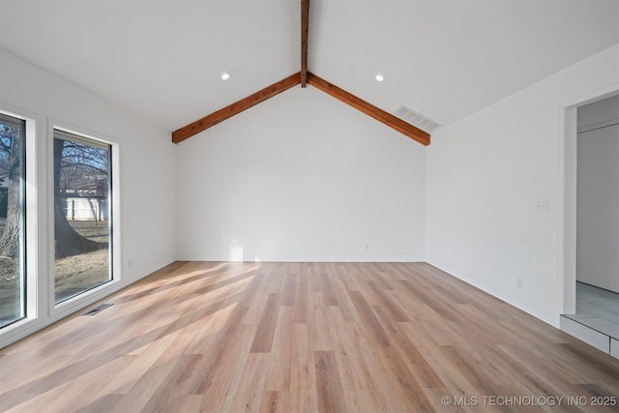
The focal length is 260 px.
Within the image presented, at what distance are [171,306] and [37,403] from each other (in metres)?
1.48

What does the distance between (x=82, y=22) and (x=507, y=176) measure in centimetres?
466

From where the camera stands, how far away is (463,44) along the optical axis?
280 centimetres

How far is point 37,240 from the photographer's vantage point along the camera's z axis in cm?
247

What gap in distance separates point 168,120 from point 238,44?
6.67ft

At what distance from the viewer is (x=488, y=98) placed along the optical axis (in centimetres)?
338

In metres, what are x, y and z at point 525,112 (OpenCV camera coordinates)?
(2.43, -1.05, 2.95)

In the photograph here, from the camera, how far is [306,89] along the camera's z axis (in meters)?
5.29

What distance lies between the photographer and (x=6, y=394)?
5.39 feet

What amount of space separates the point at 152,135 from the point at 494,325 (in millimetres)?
5449

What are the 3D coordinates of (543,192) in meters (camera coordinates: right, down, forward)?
(2.45, -0.14, 2.75)

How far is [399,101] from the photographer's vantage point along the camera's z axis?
14.3 ft

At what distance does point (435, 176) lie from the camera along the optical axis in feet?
16.2

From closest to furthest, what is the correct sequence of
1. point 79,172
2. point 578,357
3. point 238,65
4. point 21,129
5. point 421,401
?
point 421,401 → point 578,357 → point 21,129 → point 79,172 → point 238,65

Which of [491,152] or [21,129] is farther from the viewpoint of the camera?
[491,152]

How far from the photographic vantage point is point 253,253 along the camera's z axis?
5.30 metres

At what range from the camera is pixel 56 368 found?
6.23 ft

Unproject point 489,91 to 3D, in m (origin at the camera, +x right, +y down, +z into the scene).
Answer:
(2.23, -1.43, 3.25)

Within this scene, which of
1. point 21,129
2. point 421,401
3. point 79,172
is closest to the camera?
point 421,401

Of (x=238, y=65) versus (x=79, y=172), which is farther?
(x=238, y=65)

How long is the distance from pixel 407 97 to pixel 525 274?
292 centimetres

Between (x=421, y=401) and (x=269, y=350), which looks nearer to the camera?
(x=421, y=401)

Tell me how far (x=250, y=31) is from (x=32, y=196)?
9.58ft
